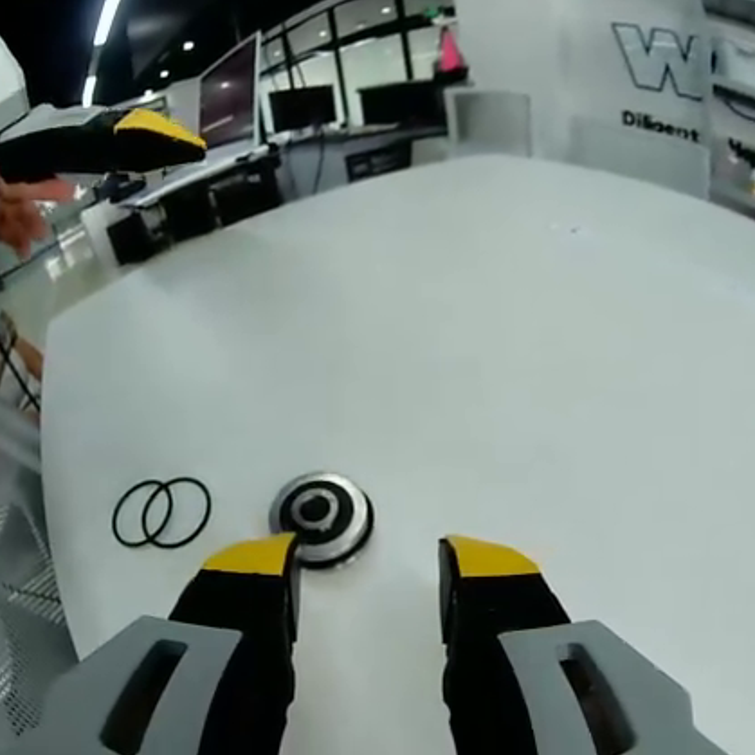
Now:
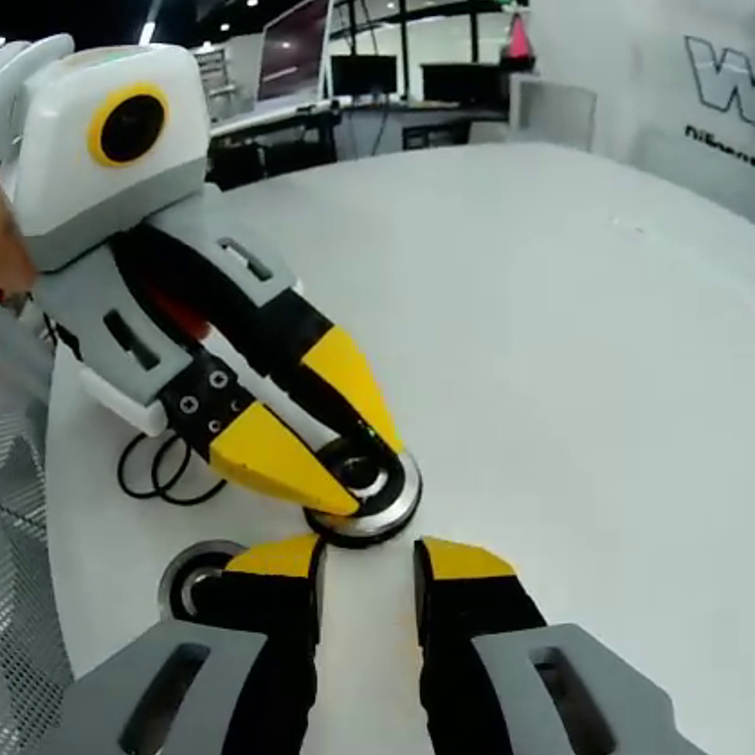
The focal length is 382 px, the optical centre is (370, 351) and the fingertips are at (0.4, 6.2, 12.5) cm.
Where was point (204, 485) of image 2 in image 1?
[190, 525]
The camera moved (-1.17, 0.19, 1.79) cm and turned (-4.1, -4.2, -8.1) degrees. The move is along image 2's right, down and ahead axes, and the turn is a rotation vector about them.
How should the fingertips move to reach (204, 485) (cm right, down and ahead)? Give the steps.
Same point in image 1: (190, 525)
Lens distortion: too large to triangulate
Estimated depth ≈ 14.6 cm
Right of the camera ≈ -7.1 cm
Down from the camera ≈ 5.7 cm
Offset = (right, down, depth) - fingertips = (-7.1, 5.7, 14.6) - (0.4, 6.2, 12.5) = (-7.5, -0.5, 2.1) cm
Between the fingers? no
